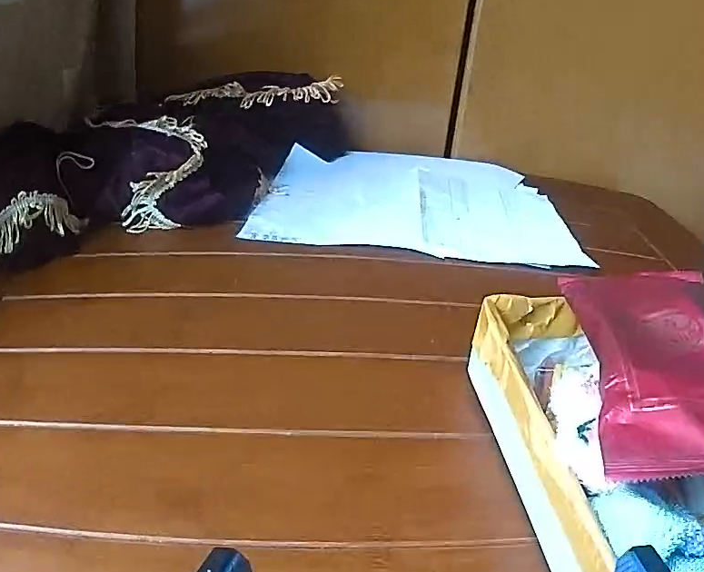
Operator: Guess how far the spot at pixel (506, 220) is from the lens. Report lengths in centimetres. No need to be exact. Spell it out.
Robot: Fifty-two centimetres
Operator: what is the distance from camera to the purple fringed cloth at (143, 172) minus the distance to the spot at pixel (395, 455)
Report lengths in centimetres. No need to be exact. Spell it out.
Robot: Twenty-one centimetres
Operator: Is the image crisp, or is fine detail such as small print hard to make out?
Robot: Soft; fine detail is hard to make out
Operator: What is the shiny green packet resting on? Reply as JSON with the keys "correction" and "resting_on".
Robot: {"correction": "the shiny packet is red, not green", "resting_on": "an open box"}
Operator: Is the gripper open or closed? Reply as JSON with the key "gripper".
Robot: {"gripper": "open"}
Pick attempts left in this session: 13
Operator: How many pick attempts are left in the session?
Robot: 13 pick attempts
Operator: Where along the depth axis is the box at (551, 463), counting from the camera, in centimetres? No need to be exact. Spell it out.
Robot: Eighteen centimetres
